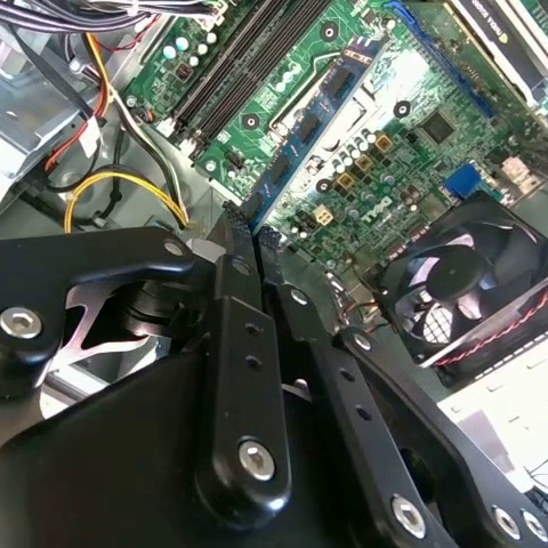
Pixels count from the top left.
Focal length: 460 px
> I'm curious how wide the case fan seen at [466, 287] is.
About 9.2 cm, judging by the image.
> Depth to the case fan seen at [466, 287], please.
Somewhere near 25.7 cm.
